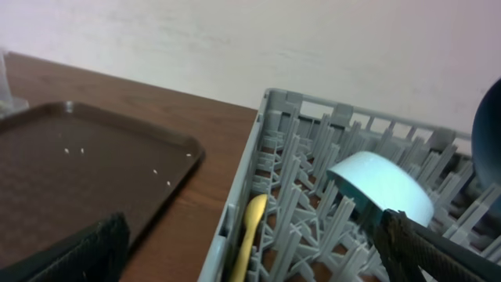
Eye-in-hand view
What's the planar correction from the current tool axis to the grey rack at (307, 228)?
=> You'd move 68 mm right and 145 mm down.
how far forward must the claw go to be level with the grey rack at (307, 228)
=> Estimated 154 mm.
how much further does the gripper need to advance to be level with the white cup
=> 135 mm in the pointing direction.
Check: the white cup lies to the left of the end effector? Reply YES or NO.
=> NO.
